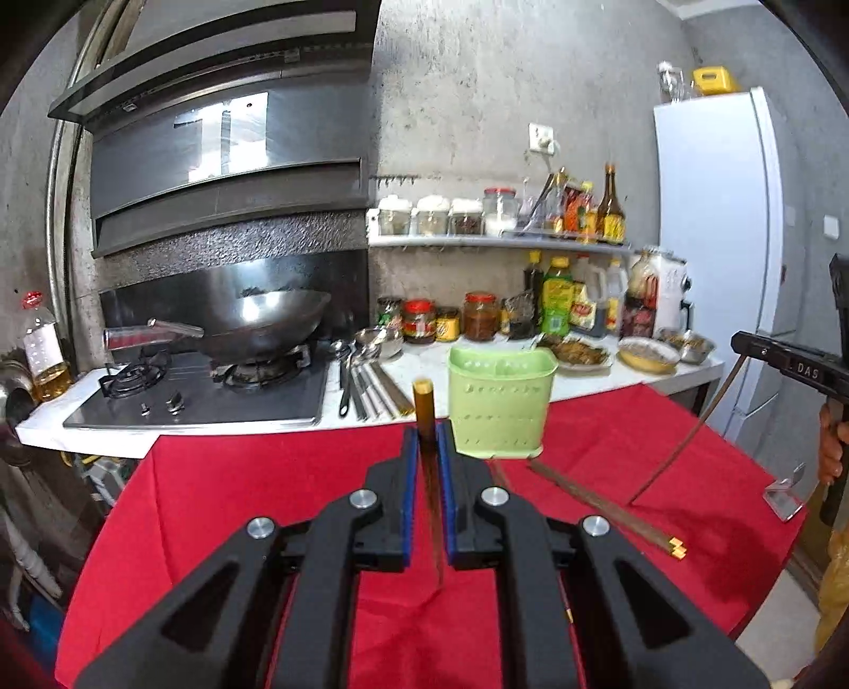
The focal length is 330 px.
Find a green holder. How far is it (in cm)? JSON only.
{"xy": [502, 405], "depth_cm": 41.0}
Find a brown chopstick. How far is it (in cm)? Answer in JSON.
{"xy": [425, 418], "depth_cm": 10.9}
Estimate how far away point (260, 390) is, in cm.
60.9
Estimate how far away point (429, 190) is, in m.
0.810
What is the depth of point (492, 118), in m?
0.754
